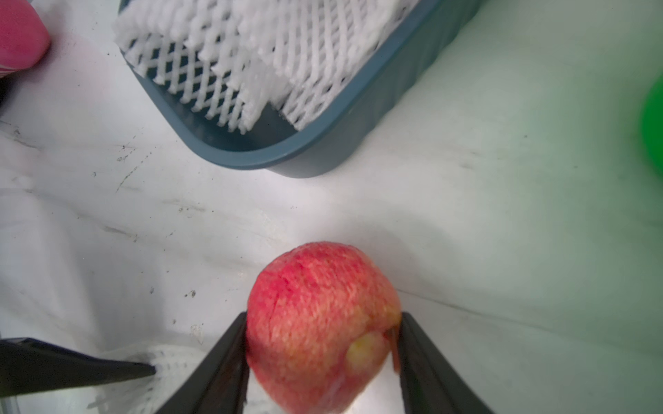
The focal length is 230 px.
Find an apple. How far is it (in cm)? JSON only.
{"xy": [323, 312], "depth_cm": 7.7}
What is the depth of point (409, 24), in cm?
8.0
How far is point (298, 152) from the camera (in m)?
0.09
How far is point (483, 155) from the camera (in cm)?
12.0
